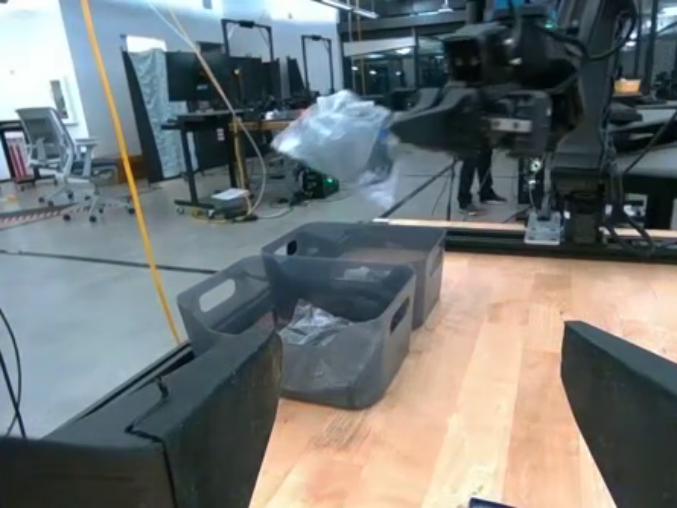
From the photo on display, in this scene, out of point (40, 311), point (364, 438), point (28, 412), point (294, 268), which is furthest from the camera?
point (40, 311)

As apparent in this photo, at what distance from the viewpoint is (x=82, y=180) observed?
4.569 m

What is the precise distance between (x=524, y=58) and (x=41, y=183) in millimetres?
5541

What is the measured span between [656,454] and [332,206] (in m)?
4.197

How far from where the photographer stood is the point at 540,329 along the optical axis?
1.673 ft

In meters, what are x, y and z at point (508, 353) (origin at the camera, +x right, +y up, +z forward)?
(0.167, -0.097, 0.469)

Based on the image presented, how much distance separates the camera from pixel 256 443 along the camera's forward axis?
0.090 meters

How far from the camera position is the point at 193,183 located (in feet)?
14.705

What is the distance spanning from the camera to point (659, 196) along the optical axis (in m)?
1.055

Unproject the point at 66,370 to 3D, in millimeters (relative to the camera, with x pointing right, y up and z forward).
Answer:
(-1089, -468, 2054)

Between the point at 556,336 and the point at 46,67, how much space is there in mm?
5675

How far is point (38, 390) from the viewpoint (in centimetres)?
192.3

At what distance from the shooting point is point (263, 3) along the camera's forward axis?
16.885 feet

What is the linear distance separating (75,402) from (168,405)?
80.79 inches

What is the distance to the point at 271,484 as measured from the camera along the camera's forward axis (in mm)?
339

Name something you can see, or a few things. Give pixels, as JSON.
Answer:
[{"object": "clear wrapper", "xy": [340, 133]}]

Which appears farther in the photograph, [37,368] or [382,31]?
[382,31]

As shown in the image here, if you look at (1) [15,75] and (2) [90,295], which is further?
(1) [15,75]
